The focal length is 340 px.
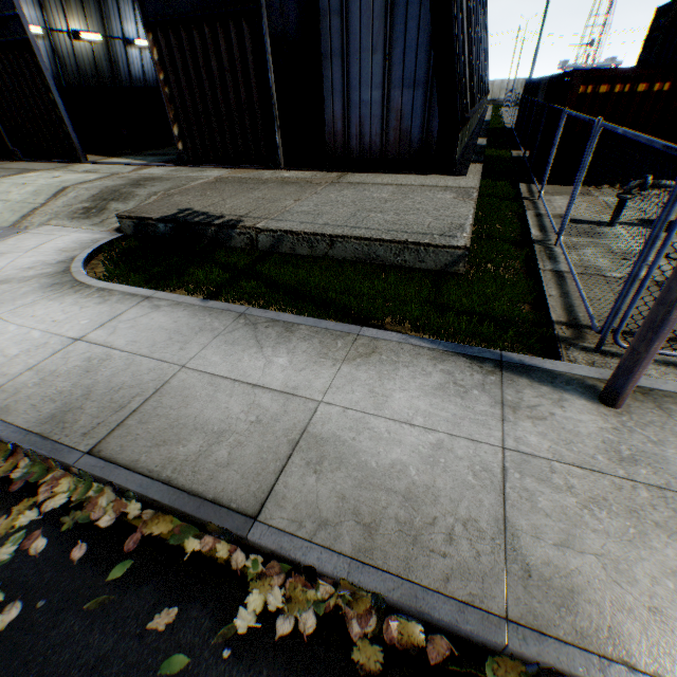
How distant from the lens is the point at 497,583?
2.29 metres

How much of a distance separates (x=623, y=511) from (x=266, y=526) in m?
2.79

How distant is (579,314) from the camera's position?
16.1 feet

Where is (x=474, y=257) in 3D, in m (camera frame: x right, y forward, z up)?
(2.70, 6.73, 1.61)

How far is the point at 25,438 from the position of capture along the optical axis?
3.42 metres

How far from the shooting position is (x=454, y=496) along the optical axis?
109 inches

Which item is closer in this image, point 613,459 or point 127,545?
point 127,545

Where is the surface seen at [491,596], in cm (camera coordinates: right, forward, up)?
(101, 223, -170)

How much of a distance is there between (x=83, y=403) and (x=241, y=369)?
1747mm

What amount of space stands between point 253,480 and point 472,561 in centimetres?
181

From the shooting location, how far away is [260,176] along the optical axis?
1164cm

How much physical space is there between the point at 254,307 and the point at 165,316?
1350 millimetres

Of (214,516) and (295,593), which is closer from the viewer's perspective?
(295,593)

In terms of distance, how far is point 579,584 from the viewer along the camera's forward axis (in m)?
2.27

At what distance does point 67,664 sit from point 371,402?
2.93 meters

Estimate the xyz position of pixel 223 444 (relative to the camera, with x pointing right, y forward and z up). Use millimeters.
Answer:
(-1111, 3277, -1029)

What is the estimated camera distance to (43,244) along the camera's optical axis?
321 inches

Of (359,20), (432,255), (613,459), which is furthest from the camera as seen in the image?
(359,20)

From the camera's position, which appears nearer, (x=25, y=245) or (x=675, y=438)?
(x=675, y=438)

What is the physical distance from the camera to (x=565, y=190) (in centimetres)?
1057

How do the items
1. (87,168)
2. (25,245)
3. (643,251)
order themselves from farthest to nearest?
(87,168) → (25,245) → (643,251)

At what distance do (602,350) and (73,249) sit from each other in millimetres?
10364

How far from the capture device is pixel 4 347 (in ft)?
15.5
